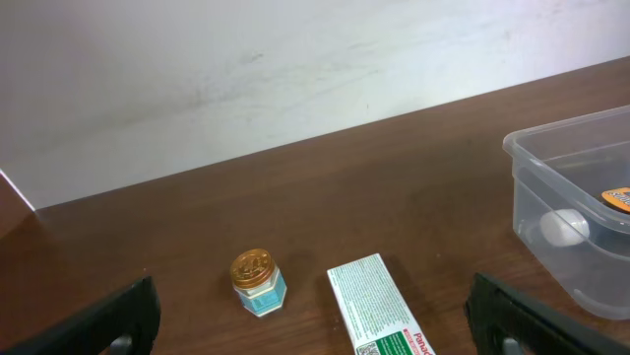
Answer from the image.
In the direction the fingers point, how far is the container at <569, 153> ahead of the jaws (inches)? 7.5 in.
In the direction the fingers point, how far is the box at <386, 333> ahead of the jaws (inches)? 3.2 in.
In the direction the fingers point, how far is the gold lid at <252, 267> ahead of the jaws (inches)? 5.8 in.
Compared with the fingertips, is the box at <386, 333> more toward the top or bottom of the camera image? The box at <386, 333> is nearer the bottom of the camera image than the fingertips.
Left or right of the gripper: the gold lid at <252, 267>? Pretty sure it's left.
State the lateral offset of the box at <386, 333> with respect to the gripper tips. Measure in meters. That's 0.050 m right.
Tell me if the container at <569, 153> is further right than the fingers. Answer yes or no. Yes
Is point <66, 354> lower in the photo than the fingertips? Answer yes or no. Yes.
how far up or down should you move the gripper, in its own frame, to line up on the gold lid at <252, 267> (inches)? The up/down offset of the gold lid at <252, 267> from the tool axis, in the gripper frame, is 4.8 in down.
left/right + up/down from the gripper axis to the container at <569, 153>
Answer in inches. The gripper should go 8.8 in right and 1.2 in down.
